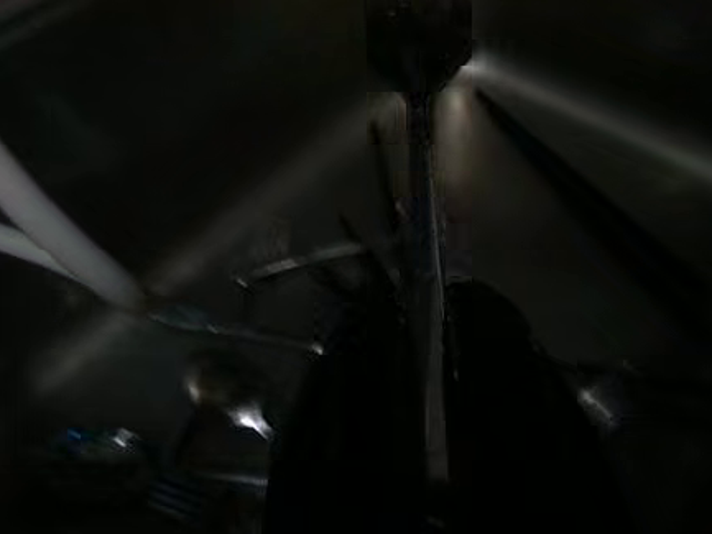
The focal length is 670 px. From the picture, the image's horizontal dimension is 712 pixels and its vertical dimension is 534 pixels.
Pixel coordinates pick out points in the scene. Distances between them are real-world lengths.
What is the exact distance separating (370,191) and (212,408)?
19.0 centimetres

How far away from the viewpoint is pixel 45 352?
1.293 feet

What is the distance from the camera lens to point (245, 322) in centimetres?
43.3

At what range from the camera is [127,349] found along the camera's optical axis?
420 millimetres

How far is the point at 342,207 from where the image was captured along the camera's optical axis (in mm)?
479

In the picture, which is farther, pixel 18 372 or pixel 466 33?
pixel 18 372

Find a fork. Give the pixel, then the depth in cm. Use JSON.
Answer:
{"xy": [418, 43], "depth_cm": 13.3}

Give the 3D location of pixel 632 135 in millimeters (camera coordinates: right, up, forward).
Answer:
(203, 97, 479)

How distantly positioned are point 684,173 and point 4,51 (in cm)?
42.7

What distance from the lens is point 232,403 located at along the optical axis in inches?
15.64

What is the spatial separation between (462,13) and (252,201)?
1.168 ft

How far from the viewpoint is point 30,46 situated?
0.311 metres

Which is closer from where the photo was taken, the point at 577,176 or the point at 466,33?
the point at 466,33

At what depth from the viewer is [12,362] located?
37.7 centimetres

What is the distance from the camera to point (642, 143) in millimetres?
476

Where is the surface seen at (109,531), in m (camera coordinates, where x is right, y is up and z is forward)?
(-0.128, -0.137, 0.358)

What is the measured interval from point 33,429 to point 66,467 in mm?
30
